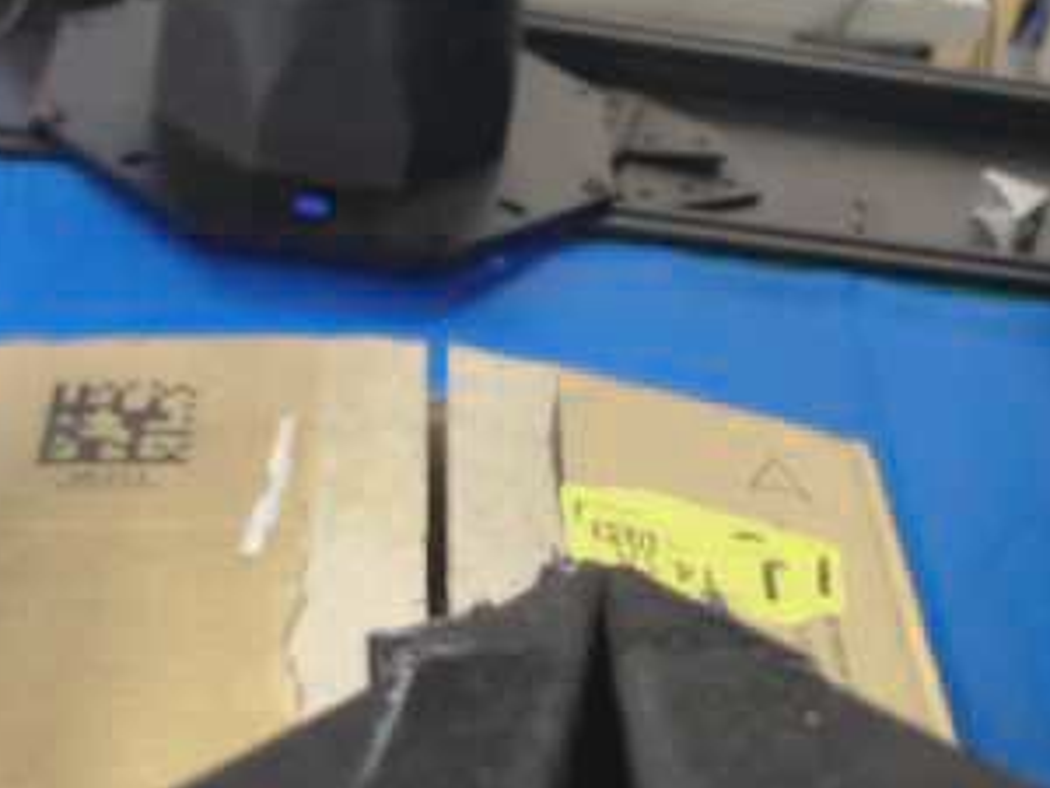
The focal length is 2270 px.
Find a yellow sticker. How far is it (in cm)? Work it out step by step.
Location: (775, 576)
Endpoints: (564, 514), (846, 598)
Size in pixels = sqrt((846 - 564)**2 + (598 - 514)**2) = 294 px
Actual size ~ 6.1 cm
Depth = focal length * actual size / size in pixels = 2270 * 6.1 / 294 = 47.1 cm
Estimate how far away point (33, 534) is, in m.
0.435
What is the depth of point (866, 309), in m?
0.823
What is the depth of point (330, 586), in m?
0.428
